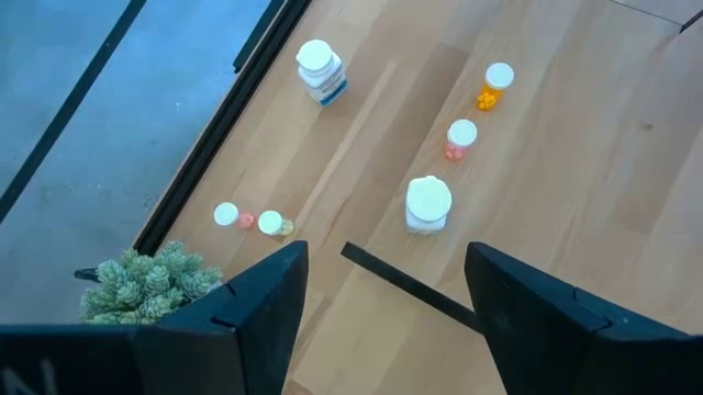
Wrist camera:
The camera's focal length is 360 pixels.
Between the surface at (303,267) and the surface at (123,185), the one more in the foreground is the surface at (303,267).
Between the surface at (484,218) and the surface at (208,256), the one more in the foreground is the surface at (484,218).
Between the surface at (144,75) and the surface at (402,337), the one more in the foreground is the surface at (402,337).
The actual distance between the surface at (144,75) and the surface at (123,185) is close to 0.490 m.
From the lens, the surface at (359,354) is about 0.423 m away.
